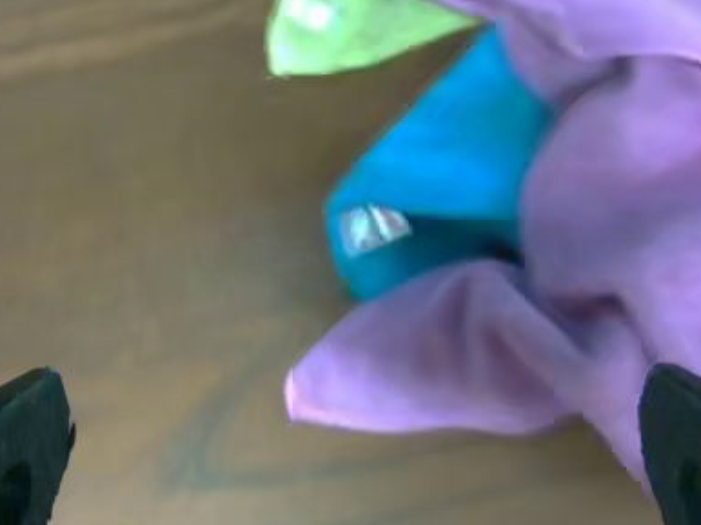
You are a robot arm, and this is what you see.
How far left/right must the TCP travel to sit in line with the blue cloth seen at 442,169, in centimeters? Answer: right 4.2 cm
How much further along its pointing direction must the tool tip go to reach the level of the green cloth seen at 347,19, in centimeters? Answer: 24.3 cm
Operator here: in the gripper camera, should I jog up or down to aim at the green cloth seen at 347,19? Answer: up
Moving forward 10 cm along where it's aimed, does the hand stay short of the blue cloth seen at 442,169? True or false? Answer: true
